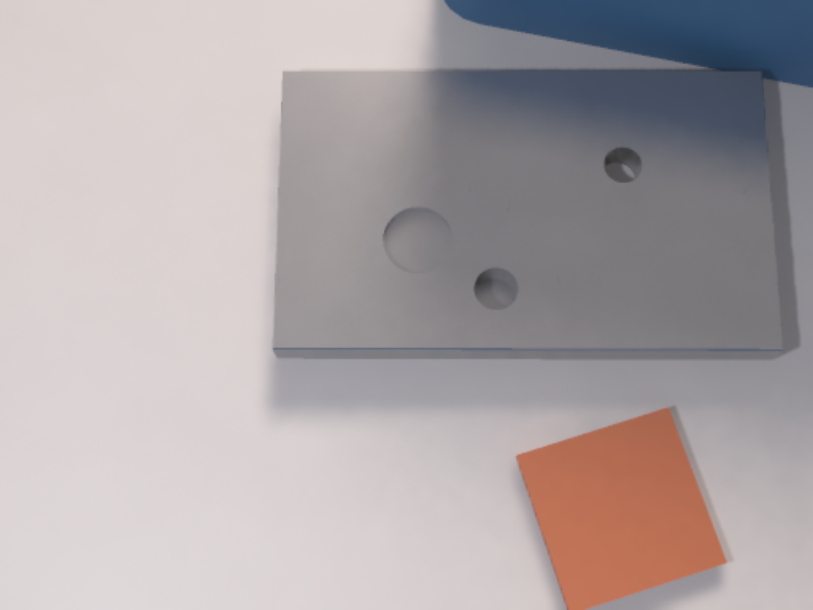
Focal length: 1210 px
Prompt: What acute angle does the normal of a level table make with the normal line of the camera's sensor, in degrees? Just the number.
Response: 15

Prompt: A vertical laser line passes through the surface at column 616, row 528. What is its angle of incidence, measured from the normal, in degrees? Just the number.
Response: 0

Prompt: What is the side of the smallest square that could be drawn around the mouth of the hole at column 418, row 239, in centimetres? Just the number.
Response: 2.5

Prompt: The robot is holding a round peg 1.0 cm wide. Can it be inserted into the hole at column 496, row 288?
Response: Yep

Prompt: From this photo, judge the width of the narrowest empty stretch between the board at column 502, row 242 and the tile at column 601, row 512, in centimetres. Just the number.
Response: 1.8

